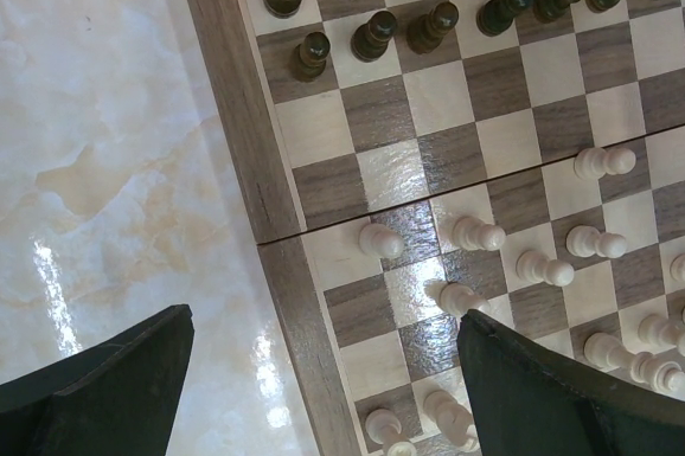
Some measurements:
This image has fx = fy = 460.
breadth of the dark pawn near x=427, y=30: 1.3 centimeters
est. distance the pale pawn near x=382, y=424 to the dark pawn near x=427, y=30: 18.2 centimeters
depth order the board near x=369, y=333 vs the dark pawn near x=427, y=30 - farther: the board
